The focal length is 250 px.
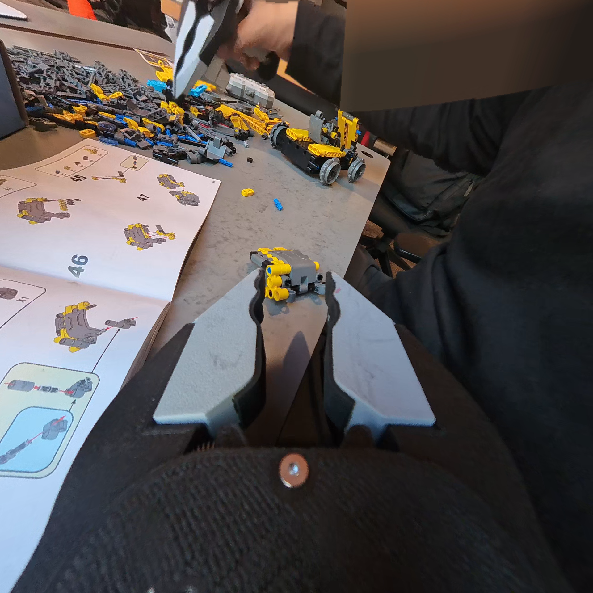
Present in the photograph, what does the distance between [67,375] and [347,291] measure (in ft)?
0.393

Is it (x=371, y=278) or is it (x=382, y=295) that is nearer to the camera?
(x=382, y=295)

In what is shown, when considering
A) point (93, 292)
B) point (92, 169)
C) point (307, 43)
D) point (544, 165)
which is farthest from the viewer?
point (307, 43)

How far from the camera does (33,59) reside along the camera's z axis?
28.9cm

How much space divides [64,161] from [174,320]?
183 millimetres

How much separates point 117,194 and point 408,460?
247 mm

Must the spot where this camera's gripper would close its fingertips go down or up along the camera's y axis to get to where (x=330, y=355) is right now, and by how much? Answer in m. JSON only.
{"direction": "down", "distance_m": 0.034}

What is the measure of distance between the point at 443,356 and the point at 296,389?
0.381ft

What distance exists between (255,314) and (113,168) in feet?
0.735

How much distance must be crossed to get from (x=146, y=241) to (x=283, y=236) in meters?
0.124

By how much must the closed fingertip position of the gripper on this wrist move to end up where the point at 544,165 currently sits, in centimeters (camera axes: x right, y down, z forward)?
(16.3, -7.1, 1.1)

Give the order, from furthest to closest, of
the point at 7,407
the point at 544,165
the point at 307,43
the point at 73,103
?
the point at 307,43 > the point at 73,103 > the point at 544,165 > the point at 7,407

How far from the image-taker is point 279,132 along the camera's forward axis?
38.5 cm

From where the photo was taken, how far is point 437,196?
992mm

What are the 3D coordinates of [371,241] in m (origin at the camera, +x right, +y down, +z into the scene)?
(0.411, -0.298, 1.361)

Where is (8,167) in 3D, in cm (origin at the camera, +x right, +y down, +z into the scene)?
(-20.8, -9.3, 18.0)

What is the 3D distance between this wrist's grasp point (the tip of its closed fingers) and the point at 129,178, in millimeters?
185

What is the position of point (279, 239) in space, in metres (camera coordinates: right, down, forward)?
(-0.016, -0.055, 0.242)

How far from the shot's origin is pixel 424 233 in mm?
1067

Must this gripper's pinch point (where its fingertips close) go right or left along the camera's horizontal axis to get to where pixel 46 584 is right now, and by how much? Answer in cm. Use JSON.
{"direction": "left", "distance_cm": 4.0}

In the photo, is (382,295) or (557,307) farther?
(382,295)

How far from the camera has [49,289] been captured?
0.121 meters

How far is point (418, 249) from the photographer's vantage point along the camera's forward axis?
0.441 meters

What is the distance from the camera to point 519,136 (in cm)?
20.1

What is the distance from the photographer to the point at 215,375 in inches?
2.90

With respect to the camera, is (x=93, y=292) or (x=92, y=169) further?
(x=92, y=169)

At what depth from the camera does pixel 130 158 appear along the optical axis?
0.795 feet
